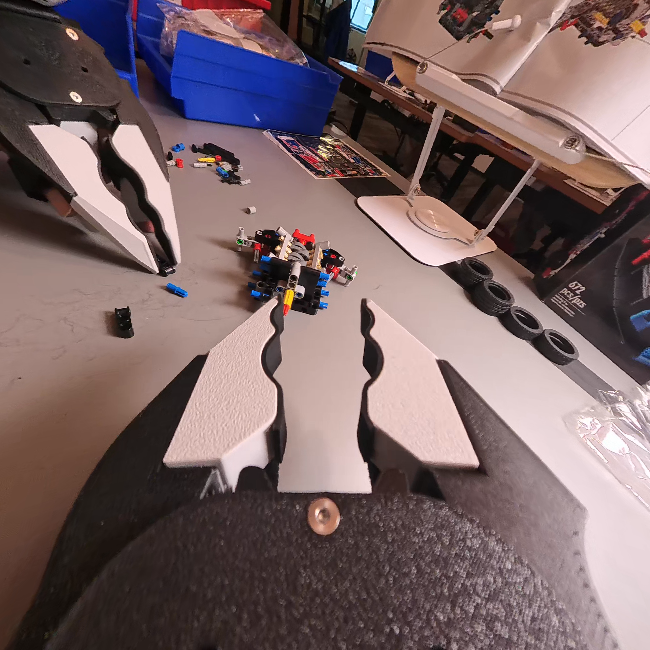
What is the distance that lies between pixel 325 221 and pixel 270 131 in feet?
0.891

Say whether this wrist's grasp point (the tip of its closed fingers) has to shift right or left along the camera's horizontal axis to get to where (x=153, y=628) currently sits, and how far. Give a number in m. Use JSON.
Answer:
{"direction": "left", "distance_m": 0.024}

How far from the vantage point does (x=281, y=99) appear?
1.555ft

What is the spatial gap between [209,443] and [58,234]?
0.259 meters

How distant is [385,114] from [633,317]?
193.7 centimetres

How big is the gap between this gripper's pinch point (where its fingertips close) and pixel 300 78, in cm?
50.8

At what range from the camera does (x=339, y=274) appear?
274 millimetres

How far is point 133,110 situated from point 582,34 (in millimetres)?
397

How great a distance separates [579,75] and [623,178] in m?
0.103

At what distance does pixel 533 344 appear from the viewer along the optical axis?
317mm

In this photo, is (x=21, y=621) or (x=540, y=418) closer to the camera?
(x=21, y=621)

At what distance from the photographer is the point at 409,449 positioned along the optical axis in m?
0.065

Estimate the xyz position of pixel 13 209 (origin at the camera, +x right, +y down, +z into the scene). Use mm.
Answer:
(-250, -93, 219)

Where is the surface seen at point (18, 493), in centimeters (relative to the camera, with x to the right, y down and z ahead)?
(-13.6, 7.4, 12.1)

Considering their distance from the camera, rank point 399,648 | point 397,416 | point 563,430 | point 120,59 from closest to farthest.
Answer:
1. point 399,648
2. point 397,416
3. point 563,430
4. point 120,59

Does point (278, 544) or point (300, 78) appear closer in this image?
point (278, 544)

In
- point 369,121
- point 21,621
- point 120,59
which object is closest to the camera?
point 21,621

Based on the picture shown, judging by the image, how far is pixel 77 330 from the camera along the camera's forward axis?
0.570ft

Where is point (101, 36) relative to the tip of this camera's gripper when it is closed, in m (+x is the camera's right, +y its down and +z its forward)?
(-0.388, -0.486, 0.321)

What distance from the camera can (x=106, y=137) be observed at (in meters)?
0.205

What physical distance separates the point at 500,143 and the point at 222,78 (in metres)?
1.455

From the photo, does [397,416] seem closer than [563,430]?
Yes

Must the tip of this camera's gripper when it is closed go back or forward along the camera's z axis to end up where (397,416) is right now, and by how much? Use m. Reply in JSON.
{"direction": "back", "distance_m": 0.080}

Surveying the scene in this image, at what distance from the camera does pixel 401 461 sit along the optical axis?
0.067 meters

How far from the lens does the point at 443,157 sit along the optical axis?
9.539ft

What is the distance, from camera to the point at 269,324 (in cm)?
10.9

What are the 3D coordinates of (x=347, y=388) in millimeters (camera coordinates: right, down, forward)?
(17, 48, 206)
